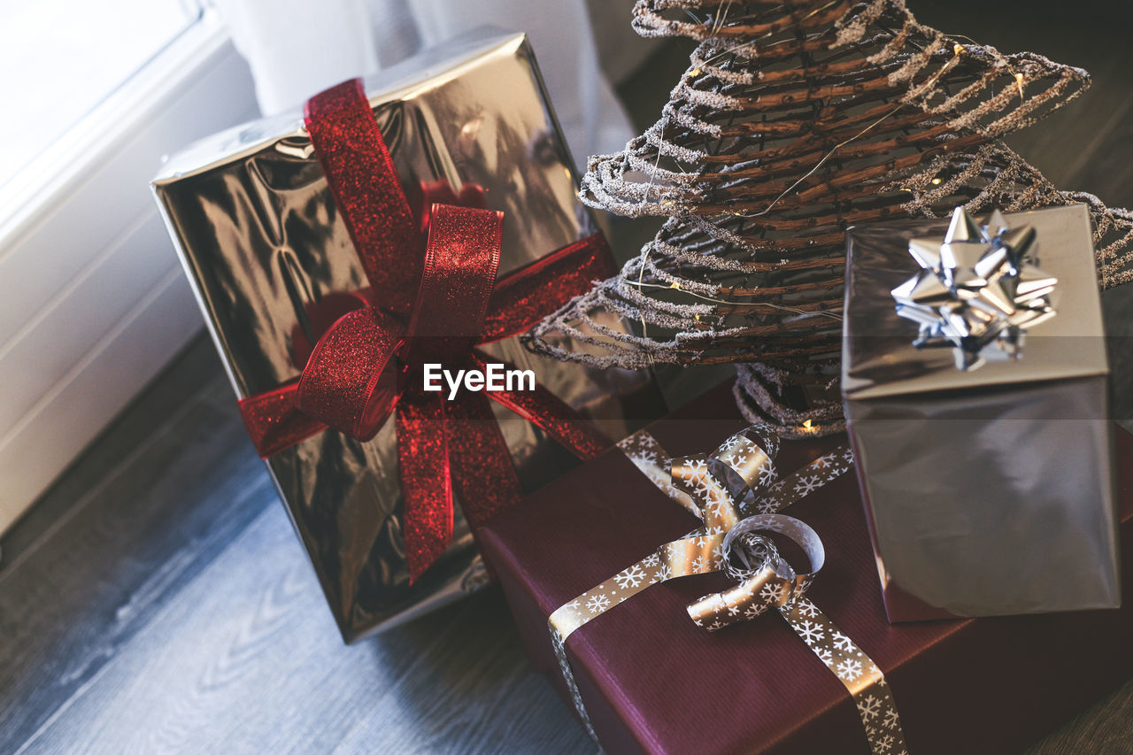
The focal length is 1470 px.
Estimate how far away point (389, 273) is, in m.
0.76
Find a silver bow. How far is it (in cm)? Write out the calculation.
Location: (975, 288)
Edges: (915, 322), (1036, 250)
Apparent span = √((1036 - 915)² + (322 - 250)²) = 141 px
Physical span ≈ 5.5 cm
Depth = focal length · physical span / apparent span = 1470 · 5.5 / 141 = 57.3 cm
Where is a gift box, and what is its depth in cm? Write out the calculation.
Location: (399, 299)
Edges: (389, 68), (412, 612)
Apparent span = √((412 - 389)² + (612 - 68)²) = 544 px
Physical span ≈ 28.2 cm
Depth = focal length · physical span / apparent span = 1470 · 28.2 / 544 = 76.2 cm
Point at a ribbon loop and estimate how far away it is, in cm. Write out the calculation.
Location: (454, 283)
Edges: (433, 360), (474, 209)
Apparent span = √((474 - 433)² + (360 - 209)²) = 156 px
Physical span ≈ 7.8 cm
Depth = focal length · physical span / apparent span = 1470 · 7.8 / 156 = 73.5 cm
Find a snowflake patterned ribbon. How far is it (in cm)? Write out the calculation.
Location: (759, 561)
Edges: (620, 445), (902, 735)
Apparent span = √((902 - 620)² + (735 - 445)²) = 405 px
Physical span ≈ 18.5 cm
Depth = focal length · physical span / apparent span = 1470 · 18.5 / 405 = 67.1 cm
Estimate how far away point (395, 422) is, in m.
0.77
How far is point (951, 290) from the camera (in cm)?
57.5
